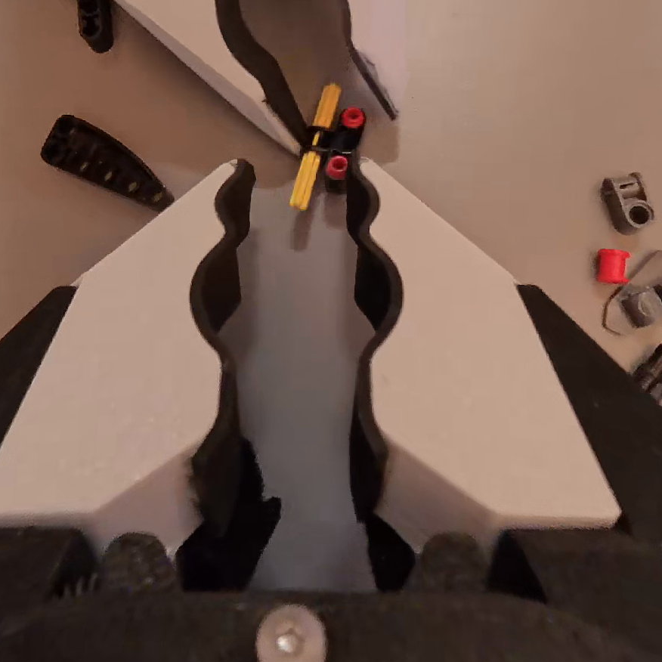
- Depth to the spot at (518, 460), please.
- 73 mm.
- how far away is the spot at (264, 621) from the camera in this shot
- 56 mm.
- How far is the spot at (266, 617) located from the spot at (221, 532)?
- 111 mm.
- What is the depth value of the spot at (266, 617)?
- 56 mm.
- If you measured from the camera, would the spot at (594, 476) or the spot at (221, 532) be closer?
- The spot at (594, 476).
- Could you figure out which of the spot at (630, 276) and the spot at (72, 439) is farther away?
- The spot at (630, 276).
